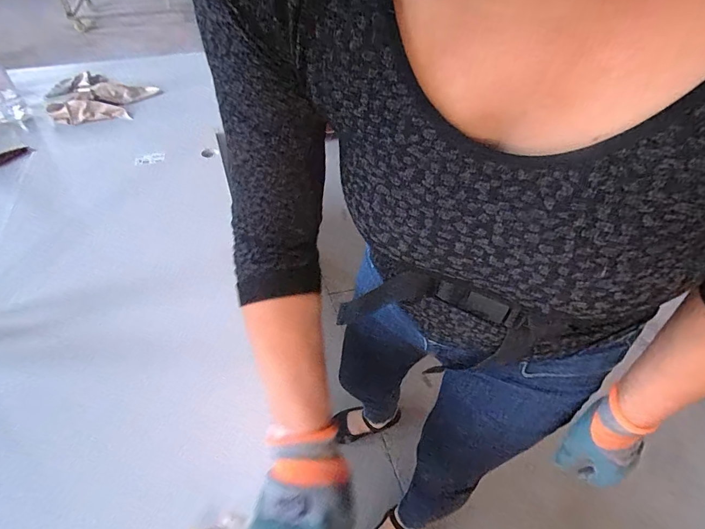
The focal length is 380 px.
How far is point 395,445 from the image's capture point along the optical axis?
3.964 ft

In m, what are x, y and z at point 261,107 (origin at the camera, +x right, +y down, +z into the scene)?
(-0.061, -0.105, 0.255)

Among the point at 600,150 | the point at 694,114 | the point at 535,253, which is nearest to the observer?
the point at 694,114

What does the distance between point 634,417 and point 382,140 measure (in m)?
0.418

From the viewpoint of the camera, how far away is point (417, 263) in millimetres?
294

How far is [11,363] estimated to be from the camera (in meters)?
0.465

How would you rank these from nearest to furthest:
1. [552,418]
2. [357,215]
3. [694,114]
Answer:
[694,114], [357,215], [552,418]

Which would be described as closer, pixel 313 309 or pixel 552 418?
pixel 313 309

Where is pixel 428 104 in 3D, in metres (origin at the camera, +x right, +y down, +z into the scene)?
(0.040, -0.086, 0.213)

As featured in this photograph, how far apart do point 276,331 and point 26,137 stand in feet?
3.093

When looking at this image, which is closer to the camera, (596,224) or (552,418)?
(596,224)

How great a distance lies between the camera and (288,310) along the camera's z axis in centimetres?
37.1

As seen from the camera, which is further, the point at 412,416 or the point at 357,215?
the point at 412,416

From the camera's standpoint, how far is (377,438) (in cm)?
120.9

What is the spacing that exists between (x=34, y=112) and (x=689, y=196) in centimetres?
131.3

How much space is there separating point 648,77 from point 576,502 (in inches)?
57.18

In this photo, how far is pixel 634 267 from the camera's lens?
22.5 cm

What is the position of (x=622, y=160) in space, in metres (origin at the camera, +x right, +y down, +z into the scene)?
(0.123, -0.047, 0.187)

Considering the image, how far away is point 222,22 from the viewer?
21.7cm

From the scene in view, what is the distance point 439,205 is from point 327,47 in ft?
0.371

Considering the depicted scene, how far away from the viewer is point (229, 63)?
0.777 ft

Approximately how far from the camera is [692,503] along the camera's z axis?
1.268 m

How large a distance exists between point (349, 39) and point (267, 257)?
0.209 meters
